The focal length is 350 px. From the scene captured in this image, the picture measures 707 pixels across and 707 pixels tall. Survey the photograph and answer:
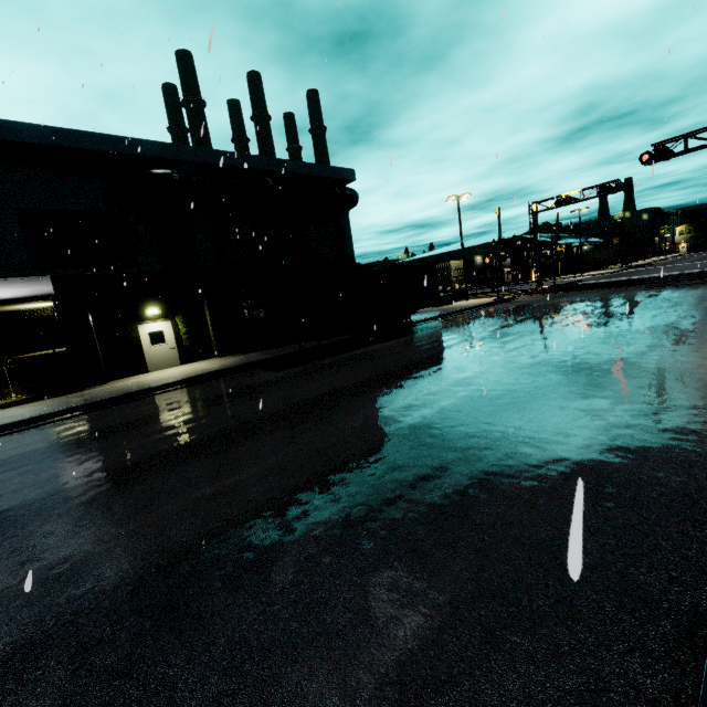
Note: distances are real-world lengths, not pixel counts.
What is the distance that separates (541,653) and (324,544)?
2159 millimetres

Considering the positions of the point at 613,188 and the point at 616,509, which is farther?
the point at 613,188

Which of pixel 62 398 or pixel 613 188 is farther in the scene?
pixel 613 188

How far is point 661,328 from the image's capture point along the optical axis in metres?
11.7

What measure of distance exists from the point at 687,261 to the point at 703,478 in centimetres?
6897

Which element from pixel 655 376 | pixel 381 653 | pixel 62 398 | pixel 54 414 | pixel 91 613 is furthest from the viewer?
pixel 62 398

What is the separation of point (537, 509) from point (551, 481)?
656 mm

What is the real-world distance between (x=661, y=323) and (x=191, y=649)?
52.5 feet

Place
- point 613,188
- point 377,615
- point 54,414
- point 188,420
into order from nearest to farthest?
1. point 377,615
2. point 188,420
3. point 54,414
4. point 613,188

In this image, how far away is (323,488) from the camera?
500 cm

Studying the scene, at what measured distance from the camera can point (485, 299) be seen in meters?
32.6

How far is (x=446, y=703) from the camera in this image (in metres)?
2.25

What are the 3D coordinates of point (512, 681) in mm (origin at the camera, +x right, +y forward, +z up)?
(1039, 2316, -2146)

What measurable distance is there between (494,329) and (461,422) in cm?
1130

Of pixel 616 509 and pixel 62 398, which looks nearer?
pixel 616 509

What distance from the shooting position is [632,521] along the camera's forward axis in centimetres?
352

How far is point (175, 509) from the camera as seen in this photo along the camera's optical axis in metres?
5.03

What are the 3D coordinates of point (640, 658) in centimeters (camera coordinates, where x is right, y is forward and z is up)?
(189, 233, -202)

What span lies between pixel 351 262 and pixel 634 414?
835 inches

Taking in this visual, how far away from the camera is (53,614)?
3.45 m

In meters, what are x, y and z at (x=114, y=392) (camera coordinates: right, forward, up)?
(-9.16, 13.54, -1.50)

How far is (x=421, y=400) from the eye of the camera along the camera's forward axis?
8.13m

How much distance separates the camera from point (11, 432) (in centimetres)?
1069
